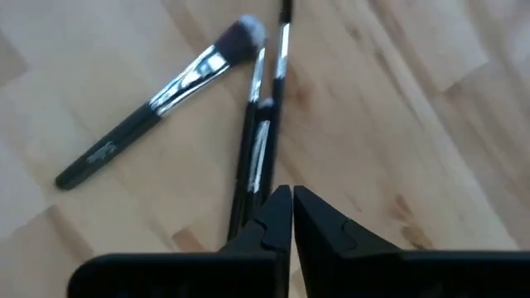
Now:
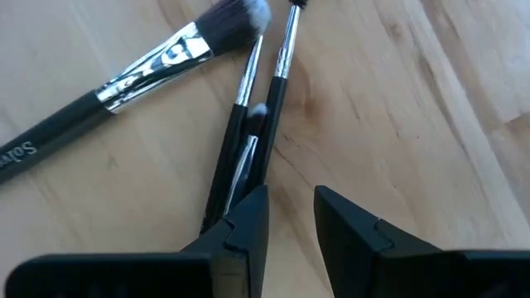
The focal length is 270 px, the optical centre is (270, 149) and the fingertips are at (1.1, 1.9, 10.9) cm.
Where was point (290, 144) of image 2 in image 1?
[289, 124]
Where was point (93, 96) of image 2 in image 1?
[147, 107]
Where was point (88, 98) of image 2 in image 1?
[143, 108]
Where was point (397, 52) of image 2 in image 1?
[360, 50]
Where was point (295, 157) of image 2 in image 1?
[294, 133]
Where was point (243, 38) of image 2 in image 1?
[248, 53]
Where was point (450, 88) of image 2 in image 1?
[400, 70]
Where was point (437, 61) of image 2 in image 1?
[388, 52]
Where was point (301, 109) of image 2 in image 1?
[294, 99]
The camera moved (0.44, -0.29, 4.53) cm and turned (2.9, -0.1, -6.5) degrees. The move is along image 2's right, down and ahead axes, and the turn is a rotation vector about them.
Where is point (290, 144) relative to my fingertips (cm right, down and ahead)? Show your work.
Match in image 1: (289, 124)
Lens distortion: small
With the camera's turn undone = (289, 124) rotated by (-2.9, 0.1, 6.5) degrees = (291, 140)
Shift in y = 140 − 144 = -4 px, too small to triangulate
Depth by eye ≈ 11.4 cm
Right of the camera = (x − centre x) × depth / focal length = (290 − 270) × 11.4 / 270 = 0.8 cm
Down from the camera = (y − centre y) × depth / focal length = (144 − 149) × 11.4 / 270 = -0.2 cm
From the fingertips = (right, down, depth) − fingertips = (0.8, -0.2, 11.4) − (1.1, 1.9, 10.9) = (-0.3, -2.1, 0.5) cm
Between the fingers? maybe
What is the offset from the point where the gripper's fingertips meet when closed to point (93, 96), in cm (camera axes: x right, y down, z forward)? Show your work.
Match in image 1: (147, 107)
Lens distortion: small
With the camera's turn undone = (147, 107) rotated by (-2.9, 0.1, 6.5) degrees = (153, 107)
Shift in x = 153 − 93 = 60 px
Pixels from centre = 153 − 270 = -117 px
Depth = (focal length × move right − pixels from centre × move ahead) / shift = (270 × 0.44 − (-117) × 4.53) / 60 = (118.8 − (-530.01)) / 60 = 648.81 / 60 = 10.8 cm
Right of the camera = (x − centre x) × depth / focal length = (93 − 270) × 10.8 / 270 = -7.1 cm
Down from the camera = (y − centre y) × depth / focal length = (96 − 149) × 10.8 / 270 = -2.1 cm
From the fingertips = (right, down, depth) − fingertips = (-7.1, -2.1, 10.8) − (1.1, 1.9, 10.9) = (-8.2, -4.0, -0.1) cm
Between the fingers? no
